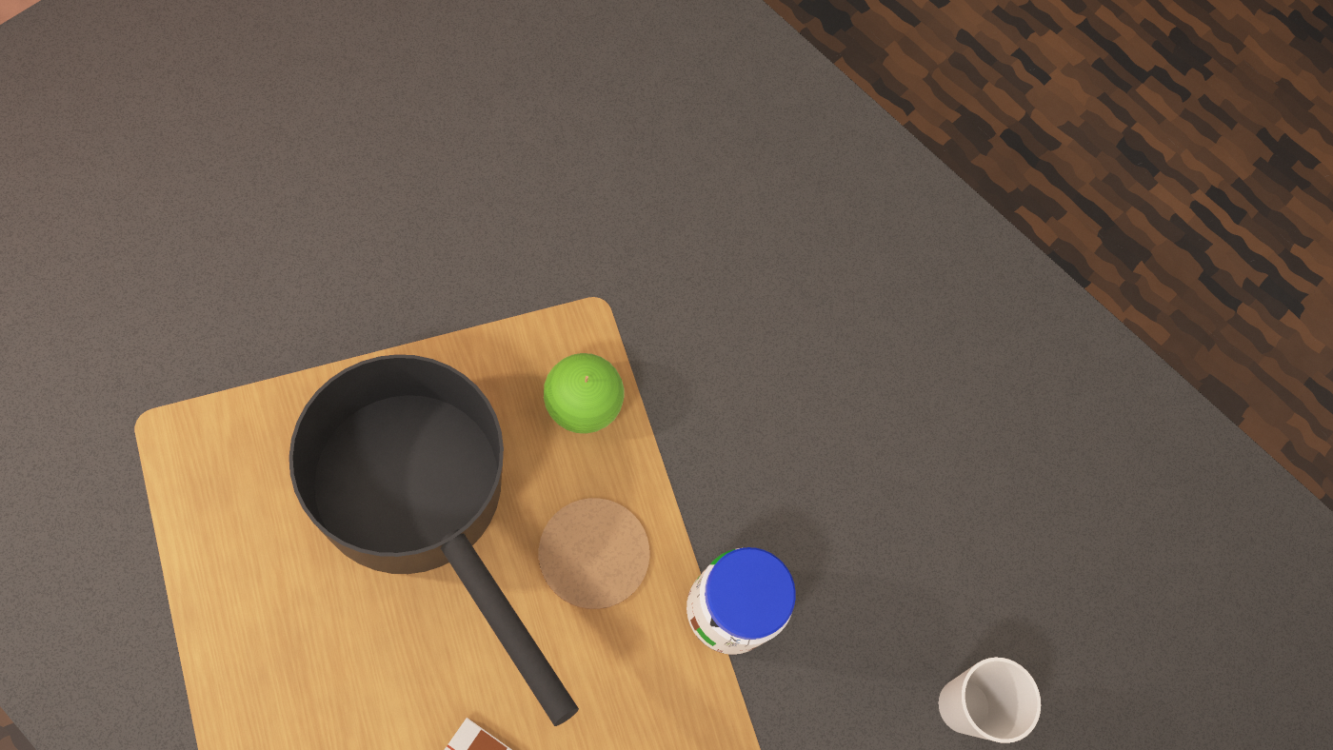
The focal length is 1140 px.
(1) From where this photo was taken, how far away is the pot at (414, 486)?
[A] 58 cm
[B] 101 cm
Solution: [B]
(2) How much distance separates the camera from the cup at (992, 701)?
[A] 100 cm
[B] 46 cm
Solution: [A]
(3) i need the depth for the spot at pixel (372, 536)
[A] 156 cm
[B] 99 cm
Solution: [B]
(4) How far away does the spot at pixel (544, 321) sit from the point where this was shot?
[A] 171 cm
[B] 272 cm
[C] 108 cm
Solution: [C]
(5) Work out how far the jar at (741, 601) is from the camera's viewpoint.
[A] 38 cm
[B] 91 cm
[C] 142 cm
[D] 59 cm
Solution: [B]
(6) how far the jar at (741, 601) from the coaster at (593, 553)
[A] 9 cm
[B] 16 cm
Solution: [B]
